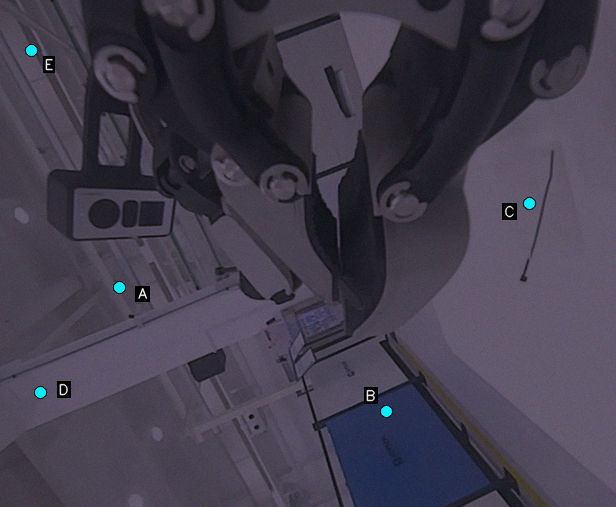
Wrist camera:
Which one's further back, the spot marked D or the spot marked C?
the spot marked D
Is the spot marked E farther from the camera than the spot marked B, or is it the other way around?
the spot marked E
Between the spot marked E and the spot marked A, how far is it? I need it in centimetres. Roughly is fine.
roughly 257 centimeters
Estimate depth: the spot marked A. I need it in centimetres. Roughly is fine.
roughly 499 centimeters
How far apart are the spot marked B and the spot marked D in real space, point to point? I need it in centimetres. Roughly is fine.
roughly 224 centimeters
